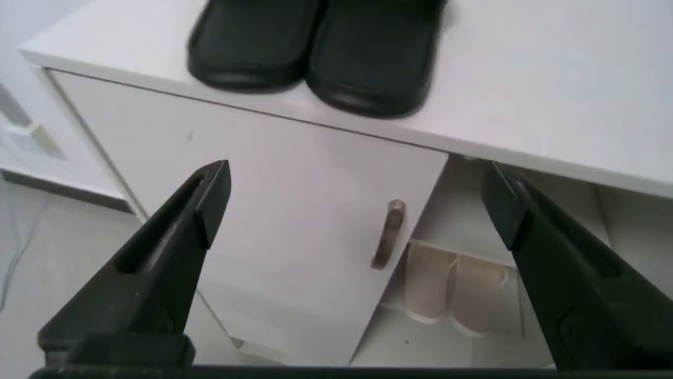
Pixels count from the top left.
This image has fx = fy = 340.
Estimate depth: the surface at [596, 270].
around 7.9 cm
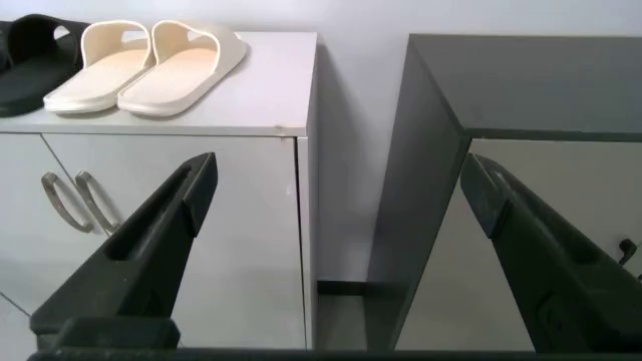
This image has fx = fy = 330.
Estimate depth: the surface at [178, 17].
around 49.9 cm
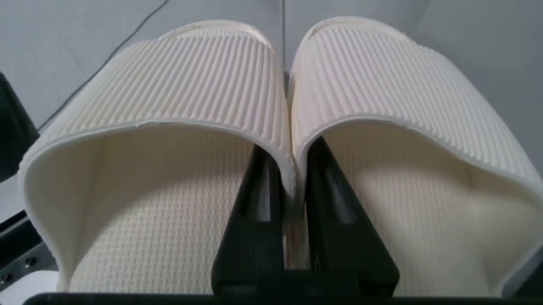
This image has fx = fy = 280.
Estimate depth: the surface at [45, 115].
around 88.9 cm
